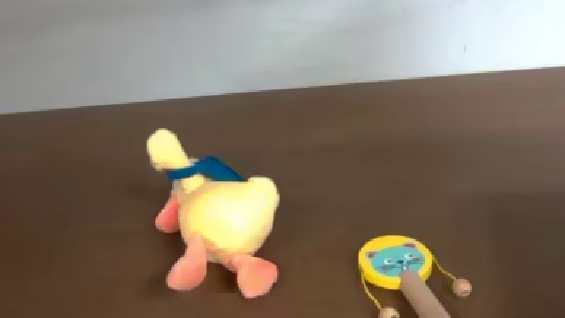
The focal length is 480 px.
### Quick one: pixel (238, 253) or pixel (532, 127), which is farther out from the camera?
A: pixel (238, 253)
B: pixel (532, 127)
B: pixel (532, 127)

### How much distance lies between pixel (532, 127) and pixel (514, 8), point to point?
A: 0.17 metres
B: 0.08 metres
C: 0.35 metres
A: 0.17 metres

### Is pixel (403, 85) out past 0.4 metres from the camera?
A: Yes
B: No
A: Yes

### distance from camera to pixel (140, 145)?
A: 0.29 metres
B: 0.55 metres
B: 0.55 metres

